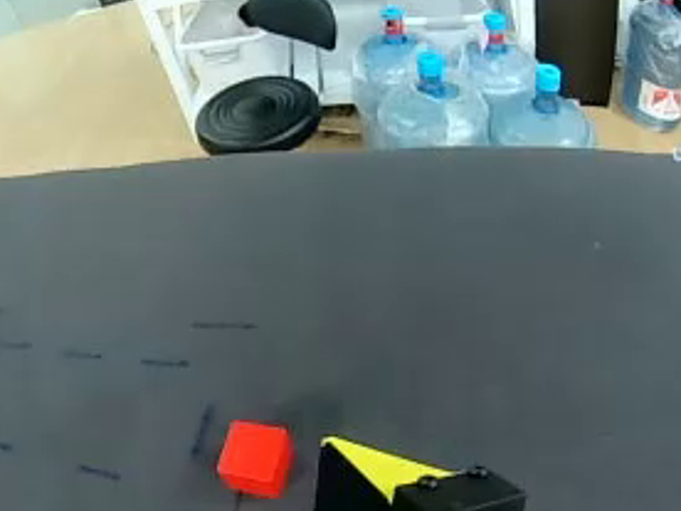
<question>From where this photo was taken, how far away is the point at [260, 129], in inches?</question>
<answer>Estimated at 46.3 in.</answer>
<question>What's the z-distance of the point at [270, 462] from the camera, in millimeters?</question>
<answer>I'd estimate 244 mm.</answer>
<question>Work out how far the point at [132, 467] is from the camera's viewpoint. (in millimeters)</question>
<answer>I'd estimate 274 mm.</answer>
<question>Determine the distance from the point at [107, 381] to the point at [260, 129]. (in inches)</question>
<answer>Around 36.9 in.</answer>
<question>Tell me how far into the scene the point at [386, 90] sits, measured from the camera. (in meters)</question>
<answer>I'd say 1.240 m.</answer>
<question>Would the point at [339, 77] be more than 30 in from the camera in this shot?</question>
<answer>yes</answer>
